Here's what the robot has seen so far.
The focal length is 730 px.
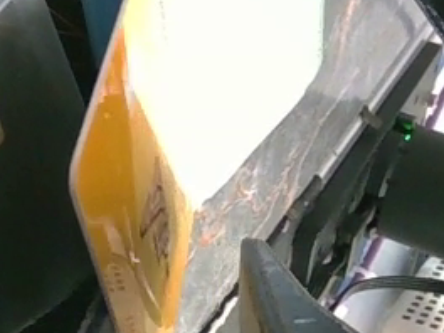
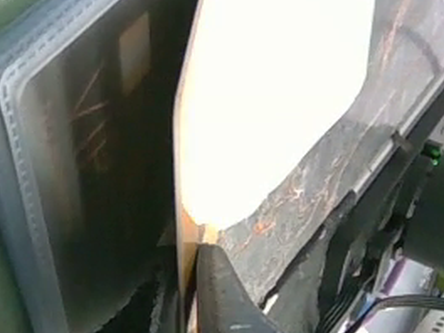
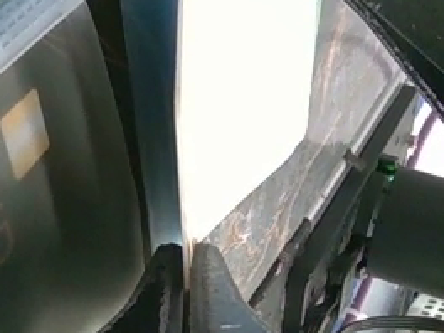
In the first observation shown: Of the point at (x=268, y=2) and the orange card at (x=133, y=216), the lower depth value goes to the orange card at (x=133, y=216).
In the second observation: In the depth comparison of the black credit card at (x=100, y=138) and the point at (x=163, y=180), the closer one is the black credit card at (x=100, y=138).
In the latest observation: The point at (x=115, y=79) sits 12.9 centimetres from the camera.
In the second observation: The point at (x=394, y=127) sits 35.8 centimetres from the camera.
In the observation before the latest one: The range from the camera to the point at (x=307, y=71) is 19.7 centimetres.
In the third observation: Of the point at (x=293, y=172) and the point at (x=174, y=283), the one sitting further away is the point at (x=293, y=172).
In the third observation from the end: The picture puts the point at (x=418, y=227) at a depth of 36.4 centimetres.
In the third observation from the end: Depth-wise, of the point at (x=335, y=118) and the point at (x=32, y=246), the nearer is the point at (x=32, y=246).
